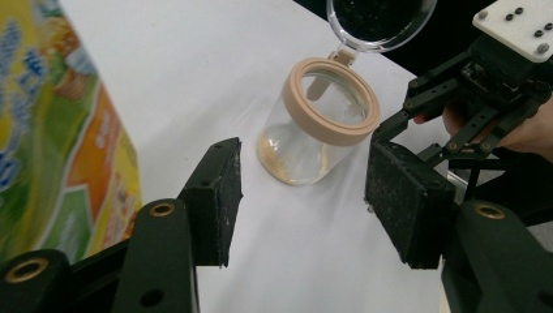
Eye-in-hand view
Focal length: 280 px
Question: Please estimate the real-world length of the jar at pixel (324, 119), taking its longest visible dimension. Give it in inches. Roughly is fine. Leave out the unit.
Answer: 5

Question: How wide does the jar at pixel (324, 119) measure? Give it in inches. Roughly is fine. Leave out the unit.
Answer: 3

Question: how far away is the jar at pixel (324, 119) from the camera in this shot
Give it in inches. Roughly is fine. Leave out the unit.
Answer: 8

